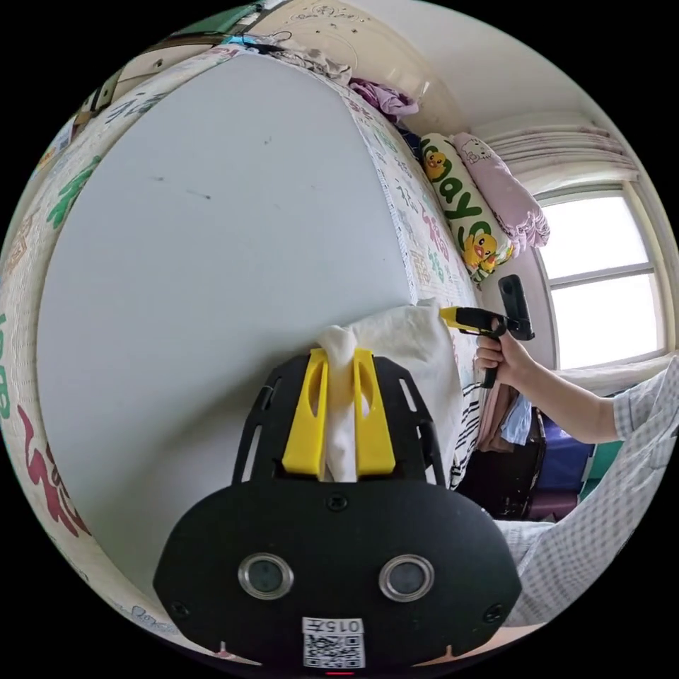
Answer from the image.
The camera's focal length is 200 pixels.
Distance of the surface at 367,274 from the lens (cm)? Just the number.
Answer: 20.6
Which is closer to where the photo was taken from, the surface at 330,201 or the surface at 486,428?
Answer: surface at 330,201
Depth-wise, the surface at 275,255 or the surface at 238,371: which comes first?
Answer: surface at 238,371
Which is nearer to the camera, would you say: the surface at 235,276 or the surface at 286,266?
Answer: surface at 235,276
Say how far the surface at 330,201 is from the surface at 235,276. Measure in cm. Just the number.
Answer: 14.7
